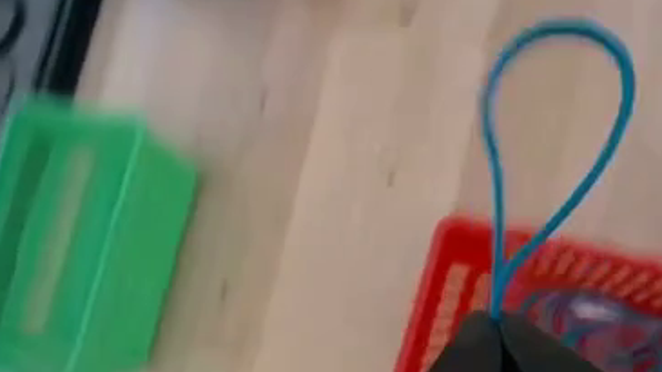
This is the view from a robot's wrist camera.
### How far is the spot at pixel (385,220) from me, looking through this camera?
1. 19.8 cm
2. 29.6 cm
2

### How far is the spot at pixel (443,60) from me, looking through this camera?
1. 30.4 cm
2. 18.1 cm
1

### How far is the spot at pixel (626,8) from me, looking through this camera?
1. 26.2 cm
2. 56.9 cm
1

### How far is the spot at pixel (151,146) from me, looking through this camera?
1. 12.2 cm
2. 7.4 cm
3. 33.2 cm
4. 20.2 cm
3

### How far is the spot at pixel (151,37) from me, looking through this camera?
1. 42.0 cm
2. 19.5 cm
3. 9.1 cm
1

### How far is the spot at pixel (347,274) from me, looking through this camera?
1. 29.9 cm
2. 14.1 cm
1

